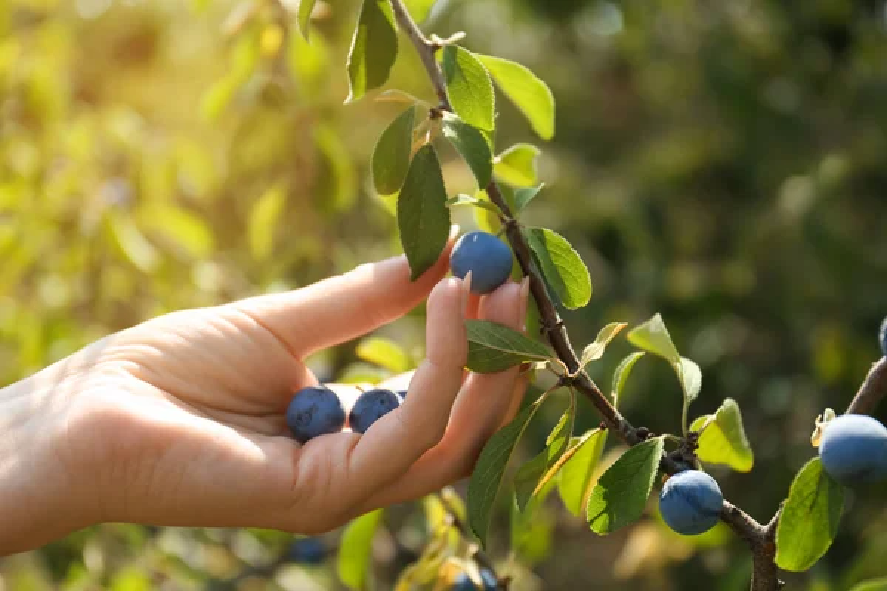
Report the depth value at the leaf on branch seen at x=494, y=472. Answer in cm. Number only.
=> 47.3
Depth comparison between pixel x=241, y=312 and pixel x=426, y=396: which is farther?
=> pixel x=241, y=312
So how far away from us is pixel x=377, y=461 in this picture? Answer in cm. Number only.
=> 48.7
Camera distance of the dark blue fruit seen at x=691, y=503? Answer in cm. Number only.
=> 44.5
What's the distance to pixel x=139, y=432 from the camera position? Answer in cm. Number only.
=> 49.3
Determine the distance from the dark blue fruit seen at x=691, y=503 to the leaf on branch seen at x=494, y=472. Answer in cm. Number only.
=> 6.6
